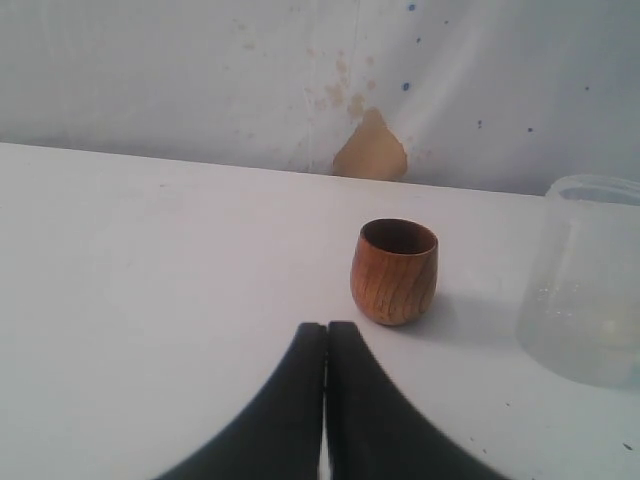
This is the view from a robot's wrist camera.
Is the brown wooden cup seen at (394, 269) too wide for fingers limited to a 10 cm opening? True or false? Answer: false
Compared to the brown wooden cup seen at (394, 269), does the frosted plastic cup seen at (578, 324) lie to the left or the right in this wrist-camera image? Answer: right
